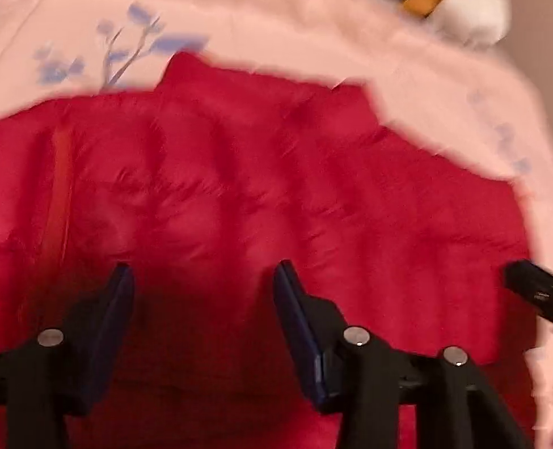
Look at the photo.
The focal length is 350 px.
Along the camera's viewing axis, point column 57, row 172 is 5 in out.
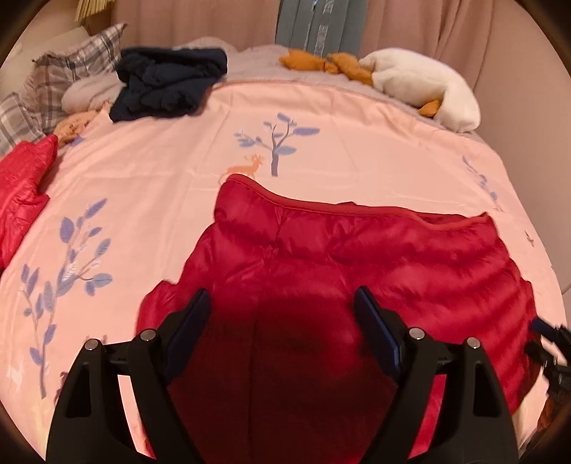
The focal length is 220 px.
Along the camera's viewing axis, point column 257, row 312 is 4 in out.
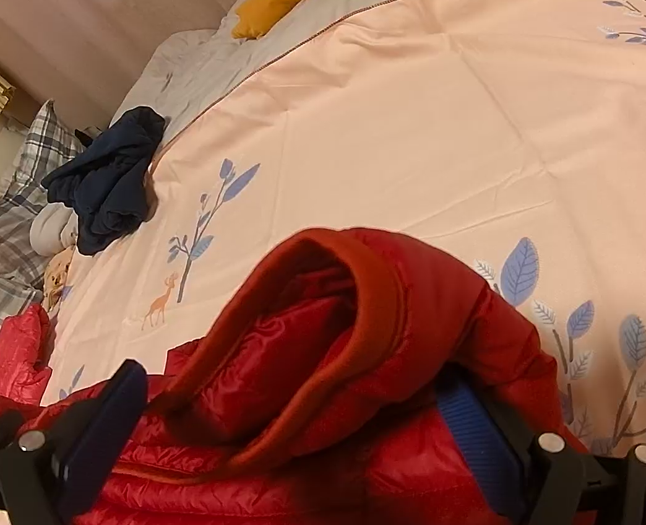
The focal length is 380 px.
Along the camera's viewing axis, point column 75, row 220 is 31 in out.
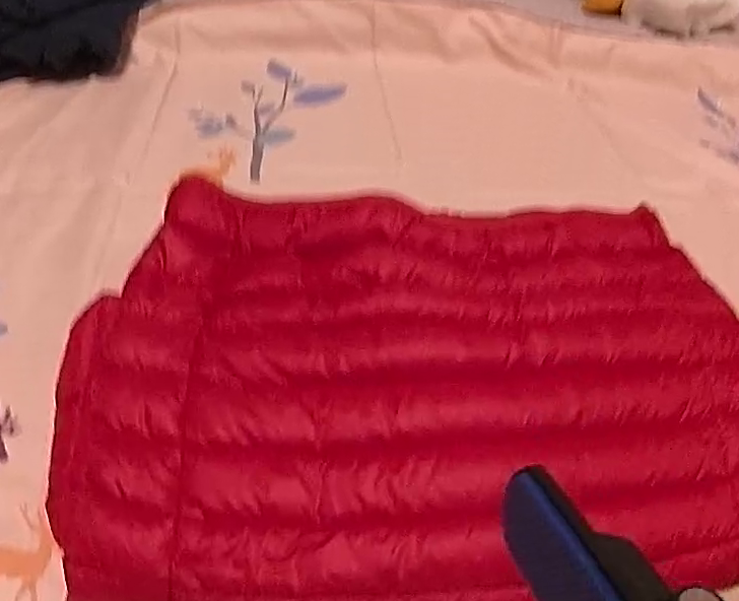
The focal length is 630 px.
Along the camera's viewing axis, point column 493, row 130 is 25 in out.
